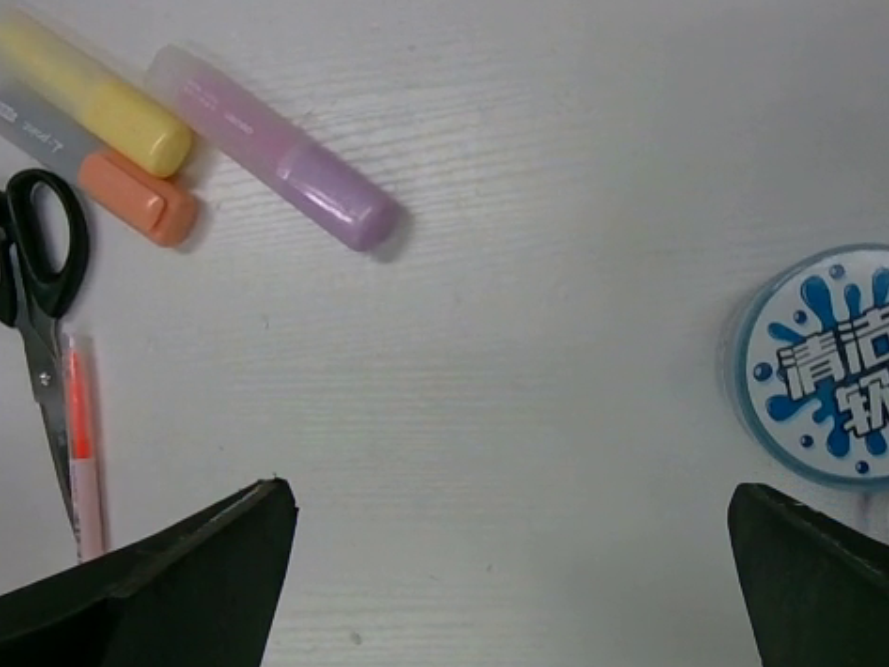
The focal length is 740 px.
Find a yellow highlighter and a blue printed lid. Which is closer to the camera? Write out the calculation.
Yellow highlighter: at (68, 77), depth ≈ 29.2 cm
Blue printed lid: at (865, 350), depth ≈ 18.8 cm
Compare the depths: 18.8 < 29.2
Closer: blue printed lid
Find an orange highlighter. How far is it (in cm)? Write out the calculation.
Position in the image: (160, 209)
Endpoints: (62, 174), (89, 133)
Size in pixels = sqrt((89 - 62)^2 + (174 - 133)^2) = 49 px
True size ≈ 2.0 cm
Depth = focal length * true size / size in pixels = 740 * 2.0 / 49 = 30.2 cm
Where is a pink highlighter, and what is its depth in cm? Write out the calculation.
Position in the image: (301, 171)
Endpoints: (252, 173), (290, 122)
Size in pixels = sqrt((290 - 252)^2 + (173 - 122)^2) = 64 px
True size ≈ 2.5 cm
Depth = focal length * true size / size in pixels = 740 * 2.5 / 64 = 28.9 cm
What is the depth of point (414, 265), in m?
0.282
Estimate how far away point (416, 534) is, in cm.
28.8
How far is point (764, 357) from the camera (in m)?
0.193
